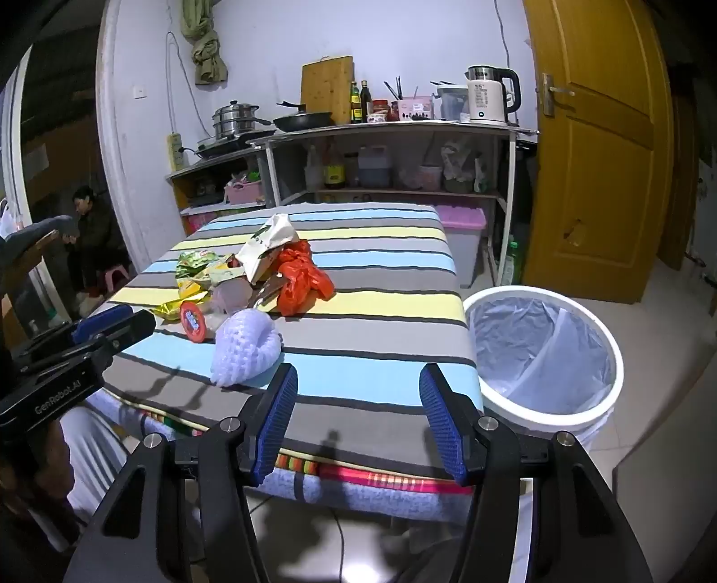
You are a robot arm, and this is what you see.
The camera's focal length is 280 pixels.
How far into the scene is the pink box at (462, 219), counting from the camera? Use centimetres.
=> 105.9
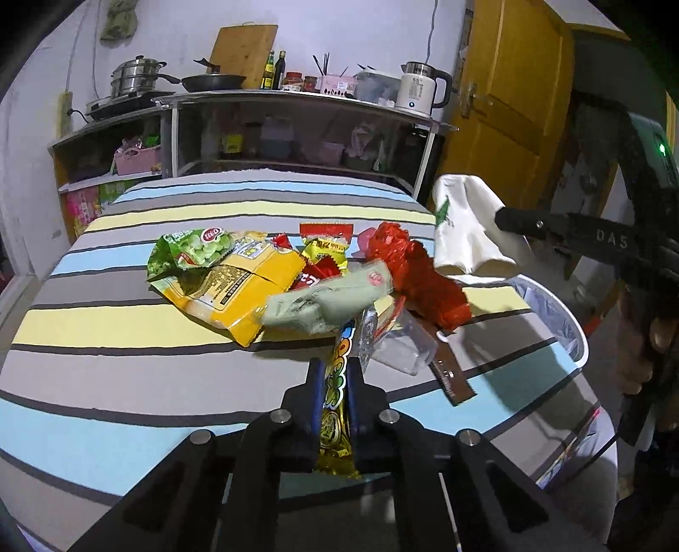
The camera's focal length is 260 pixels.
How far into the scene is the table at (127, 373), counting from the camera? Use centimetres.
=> 12.4
